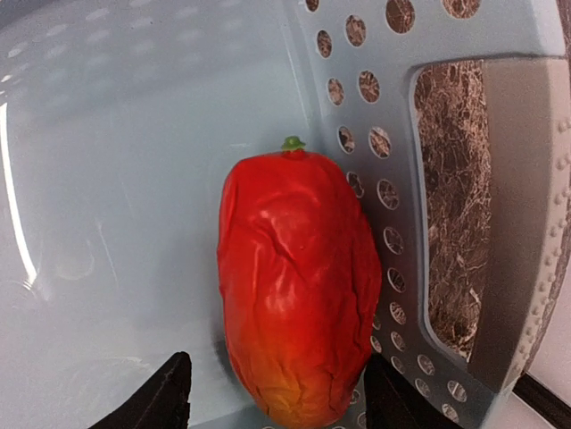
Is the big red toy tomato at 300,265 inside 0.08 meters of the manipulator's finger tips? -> Yep.
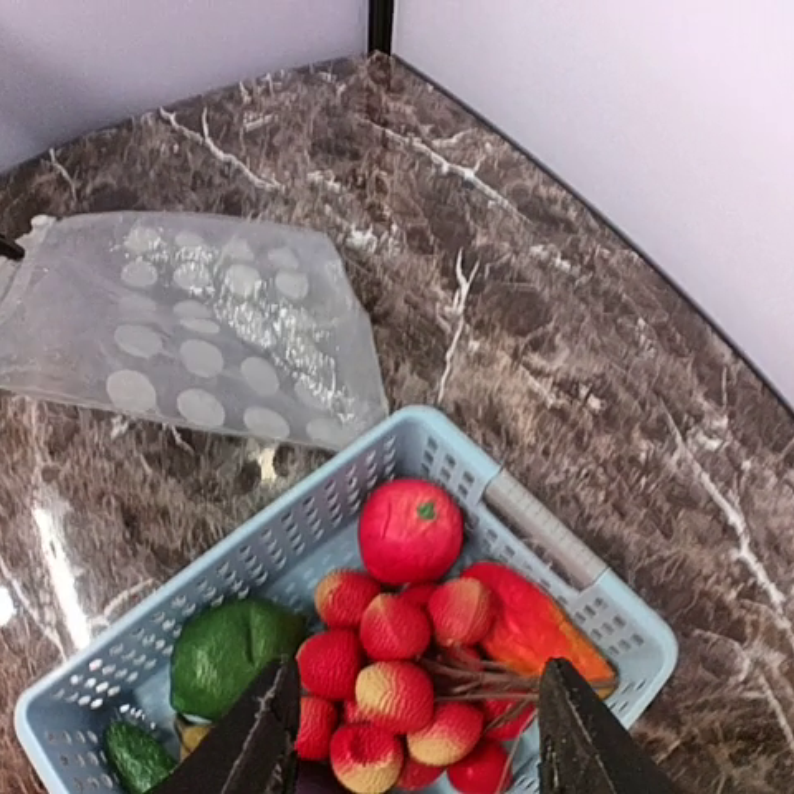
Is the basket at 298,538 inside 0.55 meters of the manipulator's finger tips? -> Yep.
